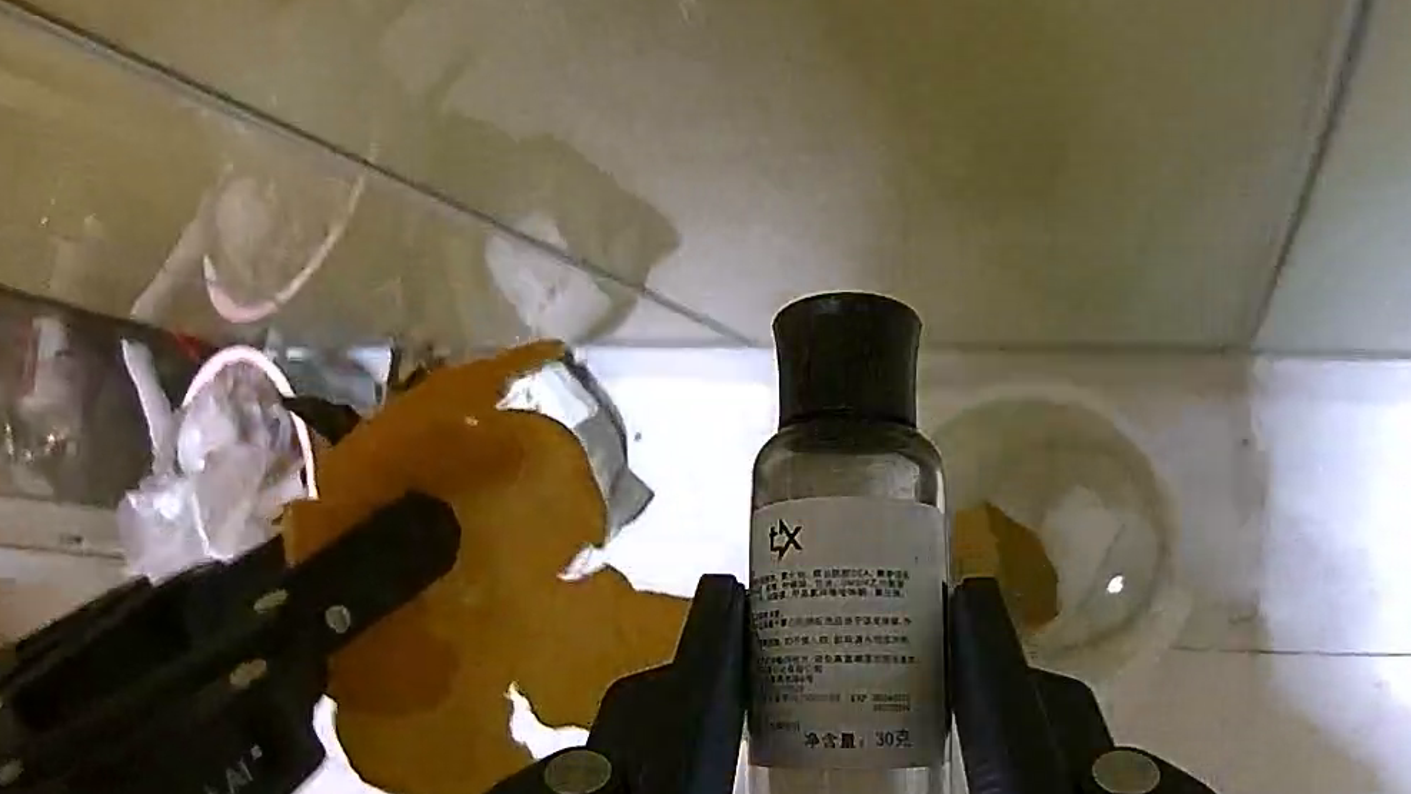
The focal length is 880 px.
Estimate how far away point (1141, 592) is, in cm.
50.2
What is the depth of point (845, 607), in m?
0.108
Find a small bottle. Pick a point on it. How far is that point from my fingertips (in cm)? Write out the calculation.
Where the fingertips would meet: pixel (845, 629), depth ≈ 12.9 cm
Small bottle: pixel (849, 531), depth ≈ 11.0 cm
Forward = object depth - fingertip depth = 11.0 - 12.9 = -1.9 cm
Right of the fingertips ≈ 0.0 cm
Down from the fingertips ≈ -1.8 cm
Distance = sqrt(forward^2 + right^2 + down^2) = sqrt((-1.9)^2 + 0.0^2 + (-1.8)^2) = 2.6 cm
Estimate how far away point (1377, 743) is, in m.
0.437
